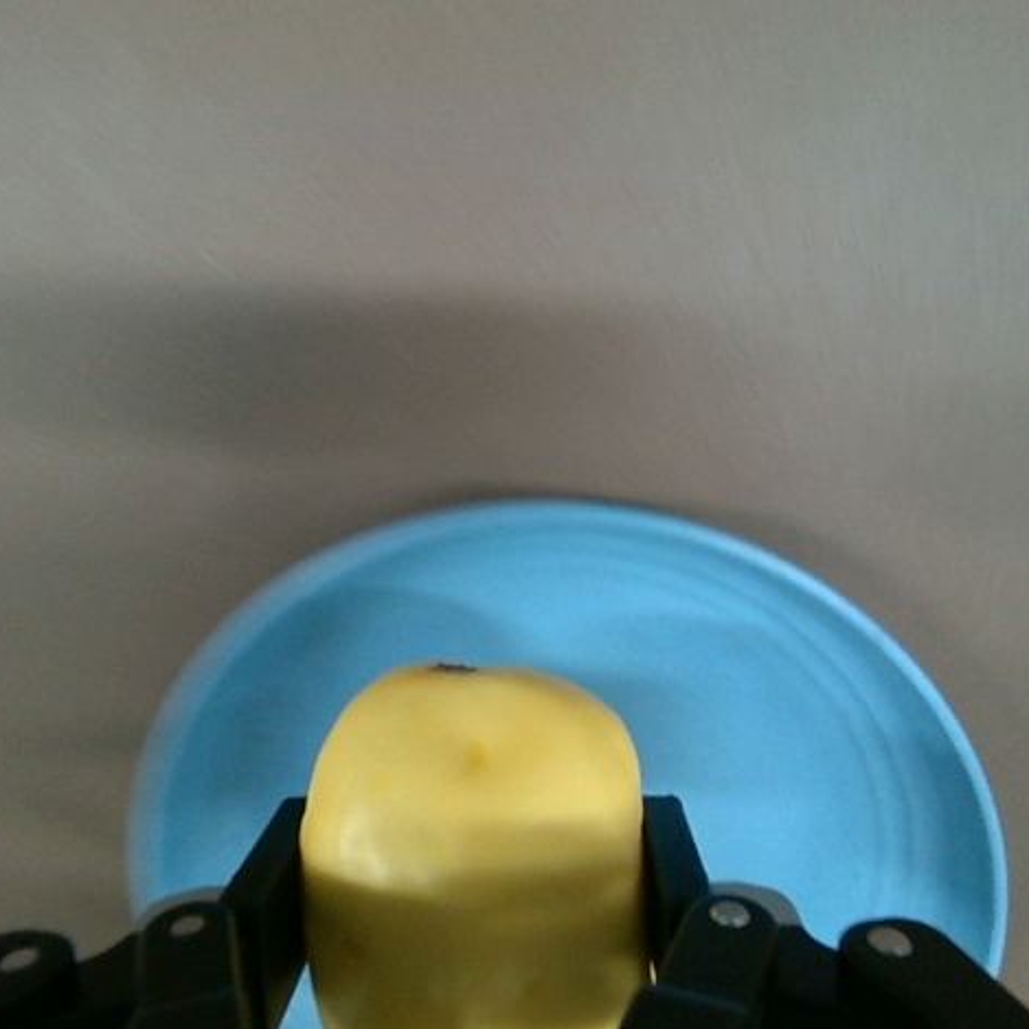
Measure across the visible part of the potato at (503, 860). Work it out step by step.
Actual size ≈ 5.4 cm
Opposite edges: (301, 860), (641, 860)
Size in the image = 641 - 301 = 340 px
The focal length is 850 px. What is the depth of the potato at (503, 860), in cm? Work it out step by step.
Distance from the camera = focal length × actual size / size in the image = 850 × 5.4 / 340 = 13.5 cm
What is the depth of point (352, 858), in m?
0.129
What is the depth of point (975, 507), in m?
0.187
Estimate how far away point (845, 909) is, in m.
0.205
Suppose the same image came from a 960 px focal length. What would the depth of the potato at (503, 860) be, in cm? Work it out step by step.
Distance from the camera = focal length × actual size / size in the image = 960 × 5.4 / 340 = 15.2 cm
